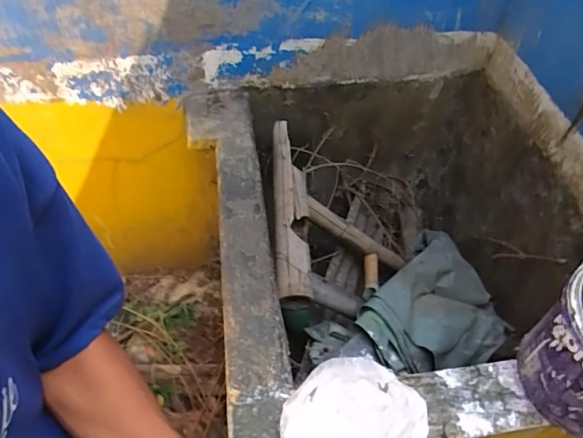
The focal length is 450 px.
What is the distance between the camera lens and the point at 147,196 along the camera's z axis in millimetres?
1397

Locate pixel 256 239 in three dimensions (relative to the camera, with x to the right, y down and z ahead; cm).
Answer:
(-6.5, 3.8, 83.3)

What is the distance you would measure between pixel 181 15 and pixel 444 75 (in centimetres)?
68.0

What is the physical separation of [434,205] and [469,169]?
202 millimetres

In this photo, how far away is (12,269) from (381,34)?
99.6 centimetres

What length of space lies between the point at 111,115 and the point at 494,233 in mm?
1058

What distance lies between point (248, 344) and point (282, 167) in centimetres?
48.0

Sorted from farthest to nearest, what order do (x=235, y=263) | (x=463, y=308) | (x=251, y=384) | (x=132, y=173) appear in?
(x=132, y=173)
(x=463, y=308)
(x=235, y=263)
(x=251, y=384)

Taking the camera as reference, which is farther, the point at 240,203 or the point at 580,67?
the point at 580,67

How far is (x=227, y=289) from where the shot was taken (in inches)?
30.41

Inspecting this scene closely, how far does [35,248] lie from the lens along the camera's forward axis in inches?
11.26

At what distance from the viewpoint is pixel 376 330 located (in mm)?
941

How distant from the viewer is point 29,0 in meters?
0.894

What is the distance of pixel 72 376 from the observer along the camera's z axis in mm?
396

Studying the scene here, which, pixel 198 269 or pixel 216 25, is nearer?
pixel 216 25

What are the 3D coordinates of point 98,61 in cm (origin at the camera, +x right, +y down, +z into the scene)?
(-43.4, -35.4, 101.0)

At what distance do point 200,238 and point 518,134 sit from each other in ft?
3.295

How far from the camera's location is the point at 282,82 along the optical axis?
1121 mm

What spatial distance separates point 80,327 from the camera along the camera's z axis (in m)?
0.404

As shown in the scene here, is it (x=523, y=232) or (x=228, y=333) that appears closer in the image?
(x=228, y=333)

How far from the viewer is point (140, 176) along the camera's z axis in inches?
52.23

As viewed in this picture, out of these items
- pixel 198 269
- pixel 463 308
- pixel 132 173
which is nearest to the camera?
pixel 463 308

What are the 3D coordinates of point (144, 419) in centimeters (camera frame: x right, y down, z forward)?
(-12.7, 17.3, 39.1)
